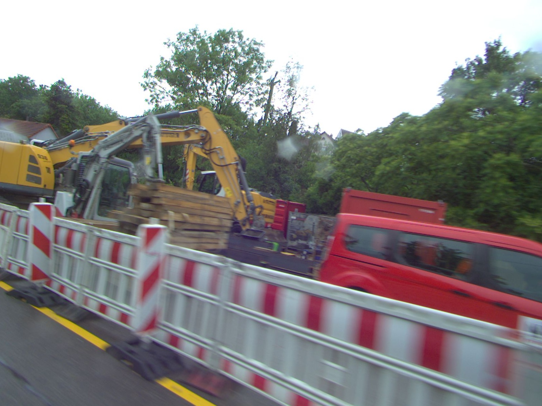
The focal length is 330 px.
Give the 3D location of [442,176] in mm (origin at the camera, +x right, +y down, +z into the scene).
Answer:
(6949, -1049, 14036)

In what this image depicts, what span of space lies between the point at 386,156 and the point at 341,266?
1319 centimetres

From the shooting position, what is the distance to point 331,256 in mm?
5393

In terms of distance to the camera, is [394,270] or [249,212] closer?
[394,270]

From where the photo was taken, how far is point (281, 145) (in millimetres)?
22626

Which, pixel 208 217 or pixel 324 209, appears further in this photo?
pixel 324 209

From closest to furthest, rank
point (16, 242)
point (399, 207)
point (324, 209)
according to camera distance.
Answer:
point (16, 242), point (399, 207), point (324, 209)

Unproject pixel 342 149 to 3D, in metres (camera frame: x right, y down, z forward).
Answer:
(3.65, -2.65, 17.48)

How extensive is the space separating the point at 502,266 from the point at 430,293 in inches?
34.8

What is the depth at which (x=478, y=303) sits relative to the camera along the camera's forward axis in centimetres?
428

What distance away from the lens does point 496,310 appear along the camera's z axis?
13.6ft

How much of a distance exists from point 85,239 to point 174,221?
1449 mm

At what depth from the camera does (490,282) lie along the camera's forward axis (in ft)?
14.0

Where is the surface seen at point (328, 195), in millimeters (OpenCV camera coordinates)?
(3176, -398, 18955)

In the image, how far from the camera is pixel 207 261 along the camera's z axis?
6.01 meters

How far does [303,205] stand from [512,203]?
10797 millimetres

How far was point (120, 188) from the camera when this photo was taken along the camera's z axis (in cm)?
904

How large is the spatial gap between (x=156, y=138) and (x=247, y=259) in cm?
315

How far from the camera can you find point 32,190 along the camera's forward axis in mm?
10233

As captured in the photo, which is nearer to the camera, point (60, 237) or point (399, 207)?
point (60, 237)

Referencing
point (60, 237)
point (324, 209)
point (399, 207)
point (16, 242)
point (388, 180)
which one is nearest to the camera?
point (60, 237)

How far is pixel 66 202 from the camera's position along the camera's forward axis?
7.75 m

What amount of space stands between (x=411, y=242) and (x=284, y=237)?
1210 cm
